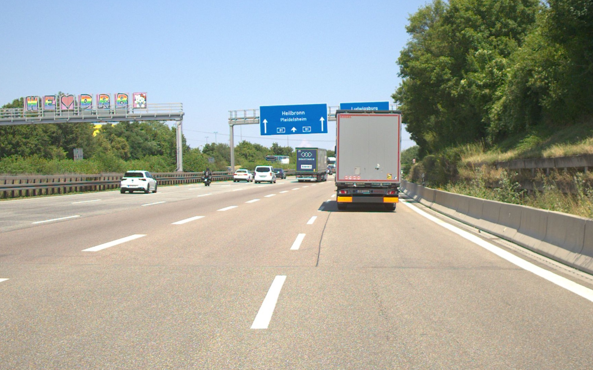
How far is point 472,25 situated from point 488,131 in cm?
553

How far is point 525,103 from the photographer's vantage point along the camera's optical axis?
45.2 m

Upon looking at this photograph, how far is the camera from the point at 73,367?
935 cm

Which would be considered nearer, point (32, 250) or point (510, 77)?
point (32, 250)

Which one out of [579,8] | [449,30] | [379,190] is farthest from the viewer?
[449,30]

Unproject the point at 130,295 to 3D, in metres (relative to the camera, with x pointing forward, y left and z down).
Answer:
(14.79, 2.09, 1.38)

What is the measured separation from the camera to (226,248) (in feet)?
78.5

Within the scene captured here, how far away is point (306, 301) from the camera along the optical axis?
46.8 feet

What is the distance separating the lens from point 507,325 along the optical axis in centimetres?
1224

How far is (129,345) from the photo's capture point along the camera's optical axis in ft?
34.6

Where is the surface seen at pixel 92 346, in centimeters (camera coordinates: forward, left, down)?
(1050, 182, 144)

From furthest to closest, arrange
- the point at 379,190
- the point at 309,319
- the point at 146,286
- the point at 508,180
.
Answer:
the point at 379,190 → the point at 508,180 → the point at 146,286 → the point at 309,319

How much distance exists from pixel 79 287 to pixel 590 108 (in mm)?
23710

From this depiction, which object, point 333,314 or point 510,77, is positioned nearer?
point 333,314

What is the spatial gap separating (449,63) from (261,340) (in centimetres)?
4833

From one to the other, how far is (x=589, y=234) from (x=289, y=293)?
693 centimetres

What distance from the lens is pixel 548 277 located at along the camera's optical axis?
17.9 m

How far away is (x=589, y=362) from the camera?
998 centimetres

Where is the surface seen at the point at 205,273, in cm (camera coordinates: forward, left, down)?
(1821, 141, 136)

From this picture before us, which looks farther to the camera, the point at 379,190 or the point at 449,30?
the point at 449,30

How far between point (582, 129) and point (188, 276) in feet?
73.0

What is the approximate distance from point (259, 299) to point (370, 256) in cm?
782

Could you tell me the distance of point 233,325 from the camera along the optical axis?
1209 cm
